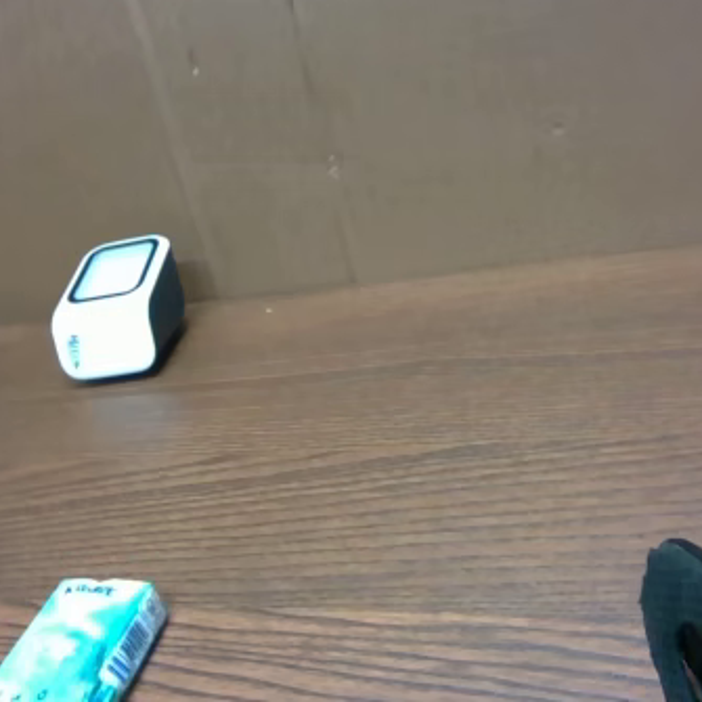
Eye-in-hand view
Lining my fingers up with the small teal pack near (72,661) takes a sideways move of 10.8 centimeters left.
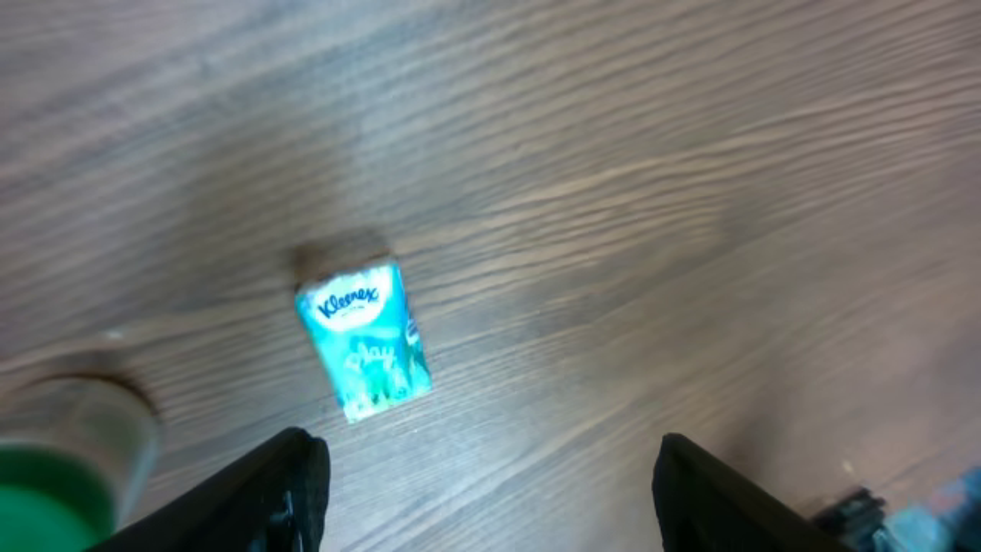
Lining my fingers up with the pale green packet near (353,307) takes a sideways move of 6.7 centimeters left.
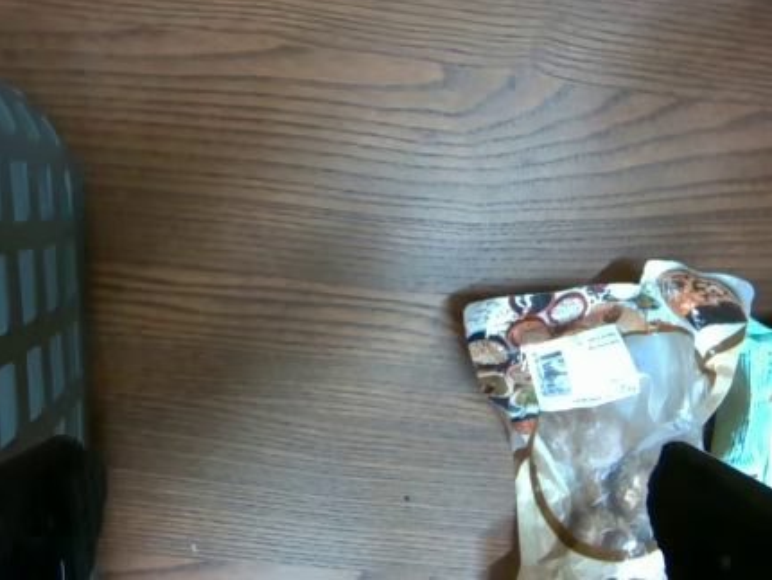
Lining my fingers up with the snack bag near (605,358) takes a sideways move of 11.5 centimeters right.
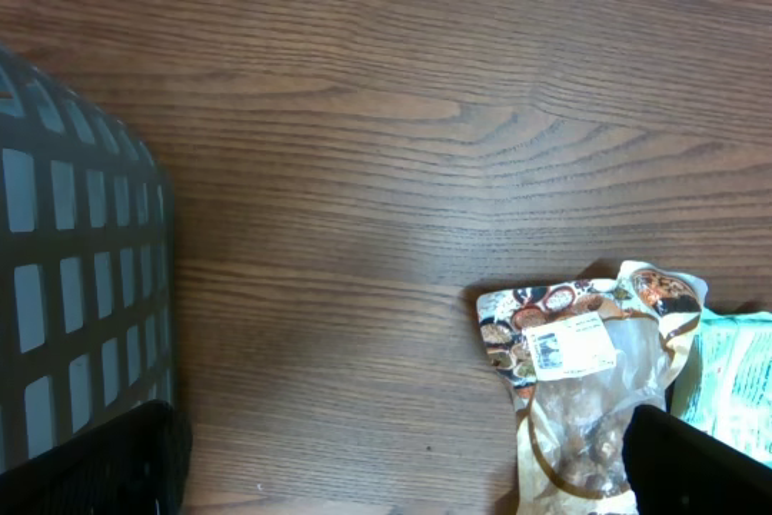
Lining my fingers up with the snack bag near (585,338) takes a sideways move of 11.2 centimeters right.
